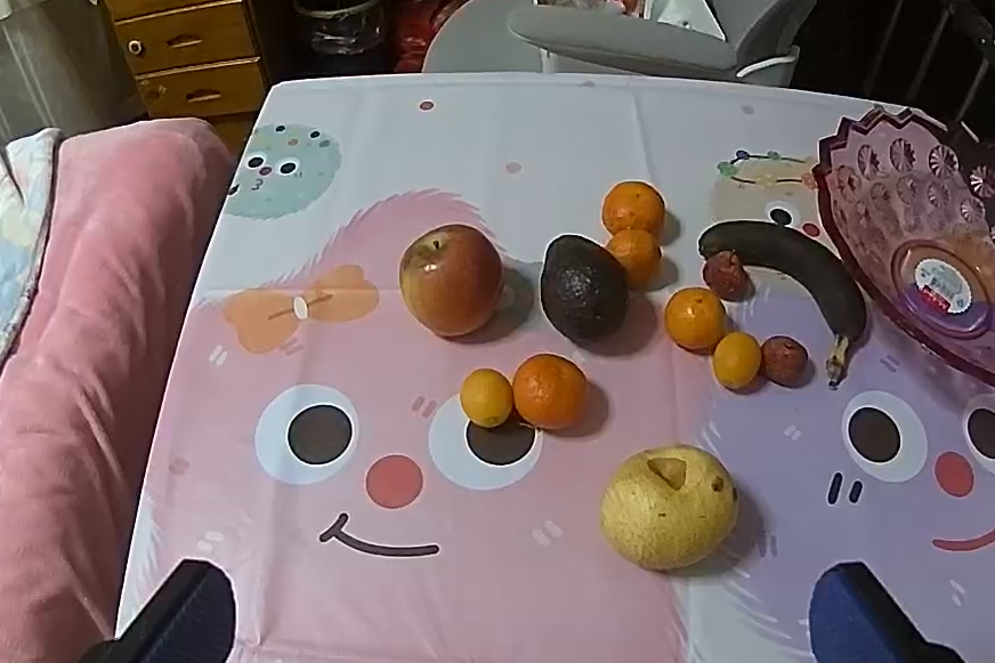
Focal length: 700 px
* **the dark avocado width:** 6.6 cm
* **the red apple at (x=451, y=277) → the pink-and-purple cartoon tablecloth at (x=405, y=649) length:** 21.8 cm
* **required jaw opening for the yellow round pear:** 7.1 cm
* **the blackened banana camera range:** 46.1 cm
